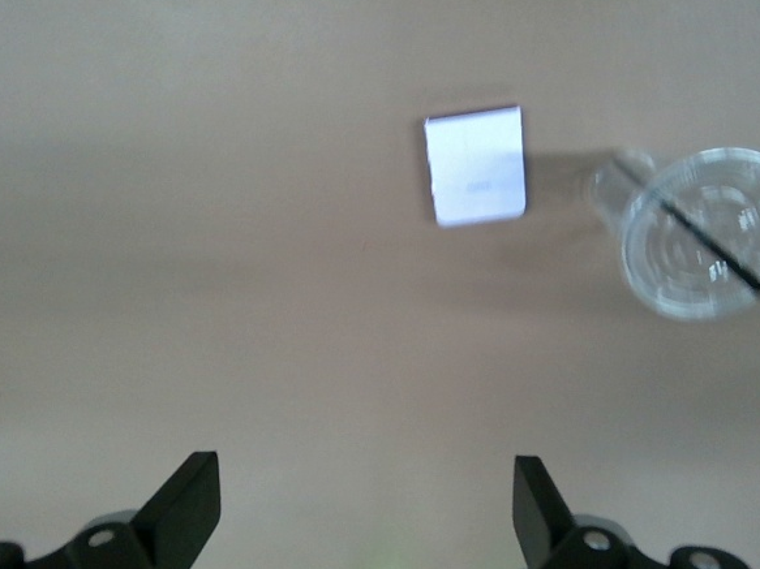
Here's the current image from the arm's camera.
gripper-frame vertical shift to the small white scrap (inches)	up: 5.5
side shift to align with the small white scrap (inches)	right: 2.7
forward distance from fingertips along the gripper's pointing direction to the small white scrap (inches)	9.9
